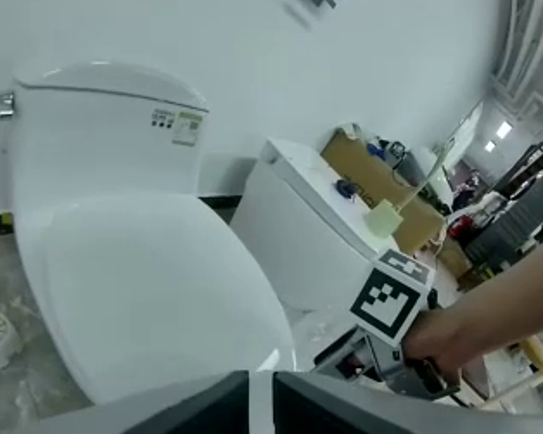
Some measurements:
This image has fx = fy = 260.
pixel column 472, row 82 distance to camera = 270.3 centimeters
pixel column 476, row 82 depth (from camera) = 283.4 centimeters
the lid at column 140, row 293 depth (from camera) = 34.0 centimeters
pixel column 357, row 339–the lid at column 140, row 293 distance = 29.5 centimeters
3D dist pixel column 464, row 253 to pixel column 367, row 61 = 347.5 centimeters
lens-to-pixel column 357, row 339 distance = 25.1 centimeters
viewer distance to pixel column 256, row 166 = 109.7 centimeters
